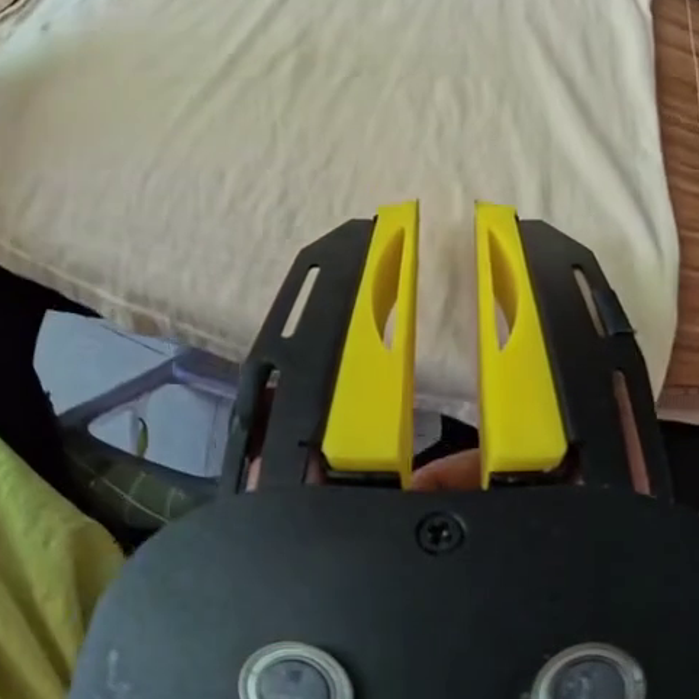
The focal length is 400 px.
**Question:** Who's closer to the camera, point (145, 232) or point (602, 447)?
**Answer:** Point (602, 447) is nearer the lens.

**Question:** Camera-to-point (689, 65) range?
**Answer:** That's 0.209 metres.

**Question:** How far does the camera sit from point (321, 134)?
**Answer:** About 0.230 metres from the camera.

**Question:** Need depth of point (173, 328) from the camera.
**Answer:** Looks like 0.257 metres.

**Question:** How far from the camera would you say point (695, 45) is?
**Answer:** It's roughly 0.206 metres from the lens.

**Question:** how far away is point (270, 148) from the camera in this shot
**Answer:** Close to 0.231 metres.

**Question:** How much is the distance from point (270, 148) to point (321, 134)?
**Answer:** About 0.033 metres, straight-line.

